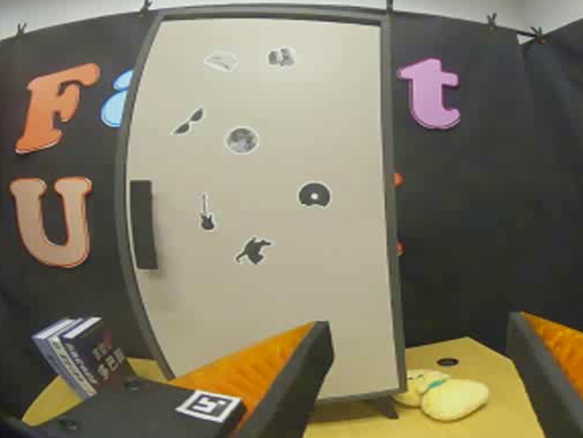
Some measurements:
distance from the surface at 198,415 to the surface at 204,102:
53 cm
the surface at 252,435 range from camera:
8 cm
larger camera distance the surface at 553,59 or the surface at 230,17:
The surface at 553,59
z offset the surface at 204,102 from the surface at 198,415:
45 cm
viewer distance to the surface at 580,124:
91 cm
